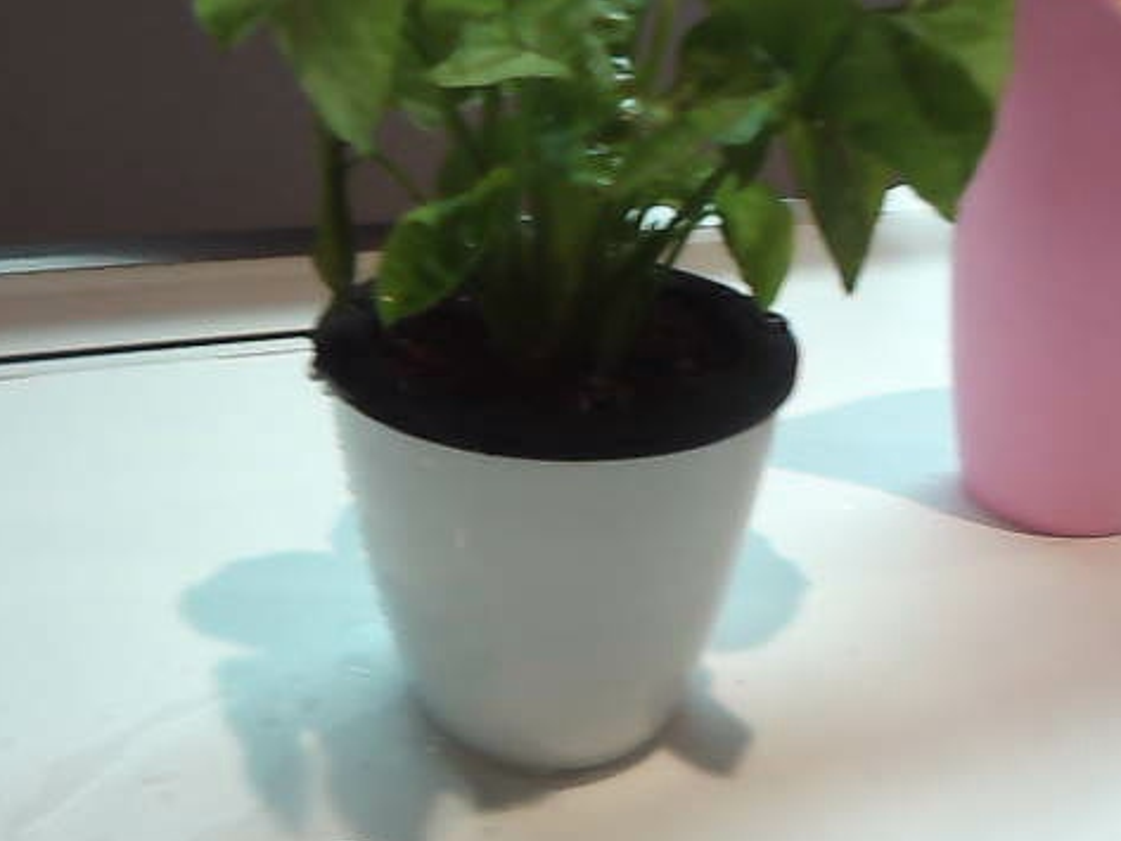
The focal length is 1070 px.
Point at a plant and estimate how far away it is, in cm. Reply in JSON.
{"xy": [603, 129], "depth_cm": 21.8}
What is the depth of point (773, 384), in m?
0.273
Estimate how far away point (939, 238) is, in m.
0.821
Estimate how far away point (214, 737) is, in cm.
33.5
